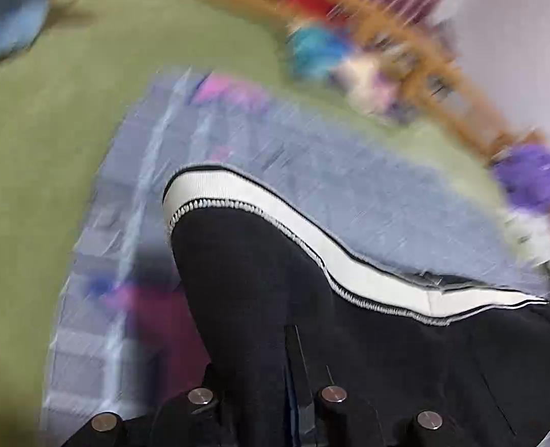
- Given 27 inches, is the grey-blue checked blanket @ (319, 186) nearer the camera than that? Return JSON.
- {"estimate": true}
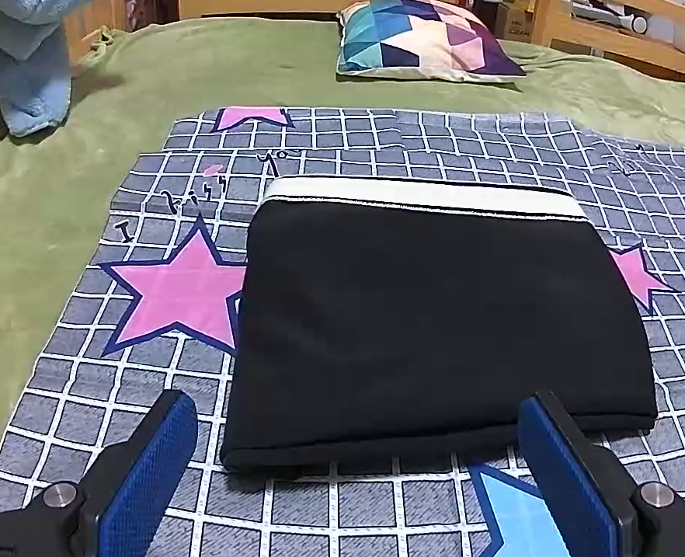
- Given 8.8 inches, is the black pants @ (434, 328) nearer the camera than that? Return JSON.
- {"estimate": false}
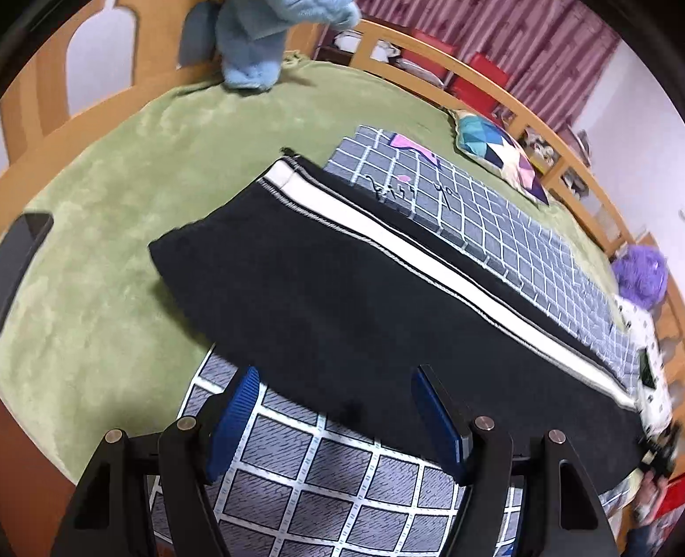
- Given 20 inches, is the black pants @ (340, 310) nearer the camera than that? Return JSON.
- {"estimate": true}
